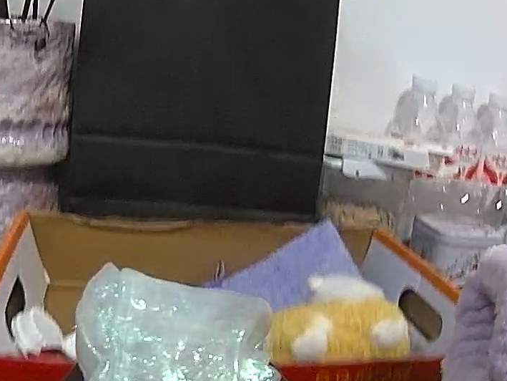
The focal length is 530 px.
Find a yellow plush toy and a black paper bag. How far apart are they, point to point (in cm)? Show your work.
Yellow plush toy: at (351, 324), depth ≈ 31.0 cm
Black paper bag: at (204, 61), depth ≈ 49.6 cm
Gap in the image plane ≈ 23.7 cm
Depth gap = 49.6 - 31.0 = 18.6 cm
Distance = √(gap in the image plane² + depth gap²) = √(23.7² + 18.6²) = 30.1 cm
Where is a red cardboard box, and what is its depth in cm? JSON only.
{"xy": [49, 256], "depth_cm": 45.8}
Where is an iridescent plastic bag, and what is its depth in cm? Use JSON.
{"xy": [180, 378], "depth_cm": 12.3}
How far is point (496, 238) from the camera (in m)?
0.54
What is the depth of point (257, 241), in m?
0.47
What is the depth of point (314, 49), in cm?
48.2
